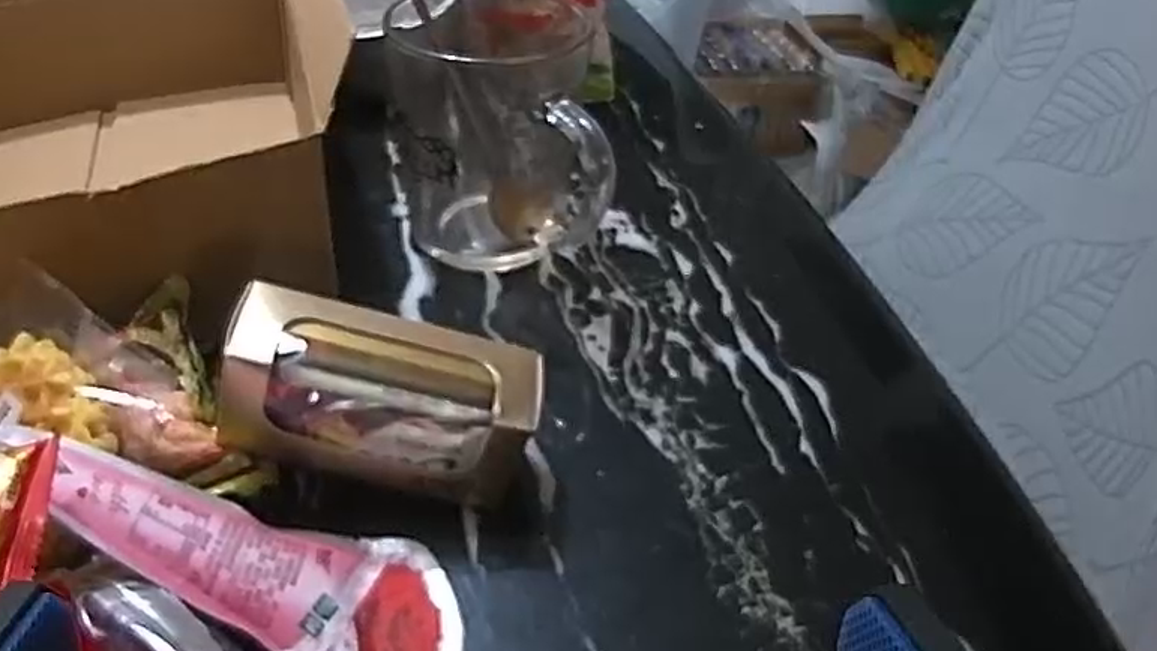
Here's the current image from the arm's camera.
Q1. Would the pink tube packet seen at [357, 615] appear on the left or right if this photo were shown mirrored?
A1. right

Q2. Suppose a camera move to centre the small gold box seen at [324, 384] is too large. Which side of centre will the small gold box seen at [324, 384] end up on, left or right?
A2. right

